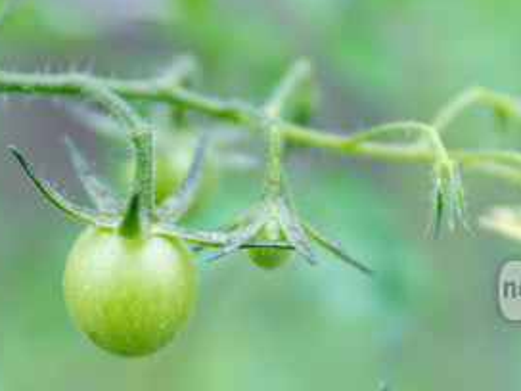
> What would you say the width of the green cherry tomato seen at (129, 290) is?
1.5 cm
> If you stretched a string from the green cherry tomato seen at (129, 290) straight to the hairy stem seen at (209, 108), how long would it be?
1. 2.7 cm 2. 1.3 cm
1. 2.7 cm
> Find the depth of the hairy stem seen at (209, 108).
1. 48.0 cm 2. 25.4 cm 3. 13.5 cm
2. 25.4 cm
